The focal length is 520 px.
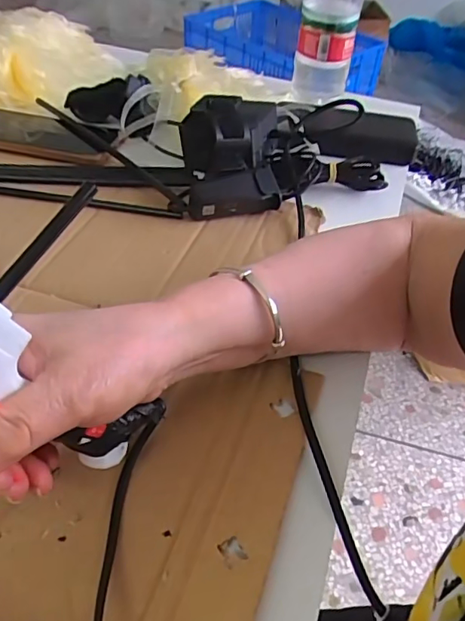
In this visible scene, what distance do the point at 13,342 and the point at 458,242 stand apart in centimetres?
24.7

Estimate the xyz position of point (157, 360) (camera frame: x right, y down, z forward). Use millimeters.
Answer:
(-34, 23, 239)

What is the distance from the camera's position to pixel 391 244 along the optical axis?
0.326 meters

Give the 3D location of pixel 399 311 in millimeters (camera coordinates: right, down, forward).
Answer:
(107, 1, 330)

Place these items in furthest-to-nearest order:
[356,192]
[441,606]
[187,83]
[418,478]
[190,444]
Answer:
1. [418,478]
2. [187,83]
3. [356,192]
4. [190,444]
5. [441,606]

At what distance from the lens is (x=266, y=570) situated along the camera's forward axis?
24.4 cm

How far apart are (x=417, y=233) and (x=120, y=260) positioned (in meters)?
0.220

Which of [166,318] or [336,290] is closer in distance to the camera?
[166,318]

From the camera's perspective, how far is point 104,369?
217 mm

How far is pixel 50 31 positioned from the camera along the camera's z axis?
0.638 meters

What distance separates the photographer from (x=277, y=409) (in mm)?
320

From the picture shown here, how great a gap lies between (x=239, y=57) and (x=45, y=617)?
2263mm

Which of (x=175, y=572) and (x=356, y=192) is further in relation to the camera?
(x=356, y=192)

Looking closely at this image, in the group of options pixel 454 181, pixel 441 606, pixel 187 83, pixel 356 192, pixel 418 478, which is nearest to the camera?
pixel 441 606

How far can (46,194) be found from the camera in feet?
1.522

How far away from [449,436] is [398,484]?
0.676 feet

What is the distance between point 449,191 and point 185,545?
207.9 centimetres

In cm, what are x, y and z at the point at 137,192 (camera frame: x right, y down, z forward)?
(-8.5, -10.5, 47.8)

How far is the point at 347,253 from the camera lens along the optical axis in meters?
0.319

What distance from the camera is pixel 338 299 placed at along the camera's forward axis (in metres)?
0.310

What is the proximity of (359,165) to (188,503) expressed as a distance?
1.206ft

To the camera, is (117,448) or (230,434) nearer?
(117,448)

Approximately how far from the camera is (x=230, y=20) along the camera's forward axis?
7.643 ft
